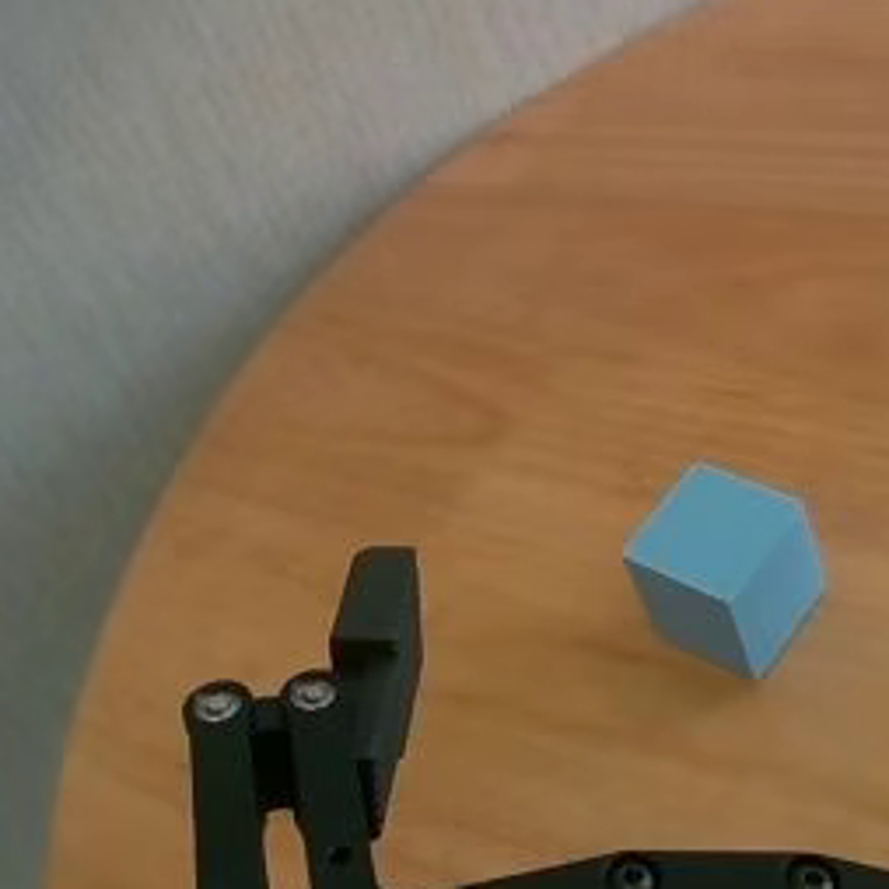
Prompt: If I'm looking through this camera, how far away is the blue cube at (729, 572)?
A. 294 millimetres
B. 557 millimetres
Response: A. 294 millimetres

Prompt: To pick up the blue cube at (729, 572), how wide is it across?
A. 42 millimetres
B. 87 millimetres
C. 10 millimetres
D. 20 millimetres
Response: A. 42 millimetres

